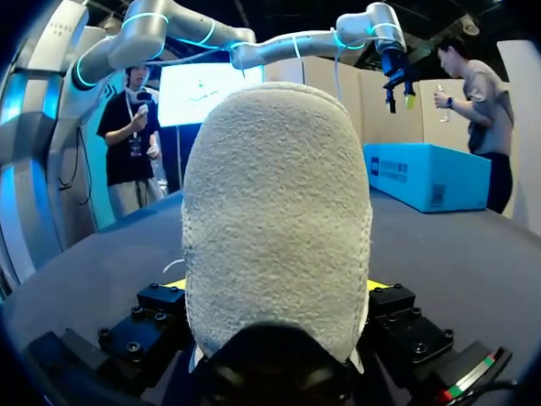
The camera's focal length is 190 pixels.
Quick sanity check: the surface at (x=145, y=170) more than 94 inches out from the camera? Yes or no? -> No.
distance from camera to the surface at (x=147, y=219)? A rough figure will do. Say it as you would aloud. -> Thirteen inches.
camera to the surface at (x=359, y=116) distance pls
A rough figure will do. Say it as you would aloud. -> Sixty-eight inches.
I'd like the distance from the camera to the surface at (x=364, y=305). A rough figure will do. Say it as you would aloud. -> Two inches.
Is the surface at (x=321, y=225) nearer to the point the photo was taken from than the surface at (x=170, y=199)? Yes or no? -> Yes.
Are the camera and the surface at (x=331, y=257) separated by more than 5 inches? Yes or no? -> No.
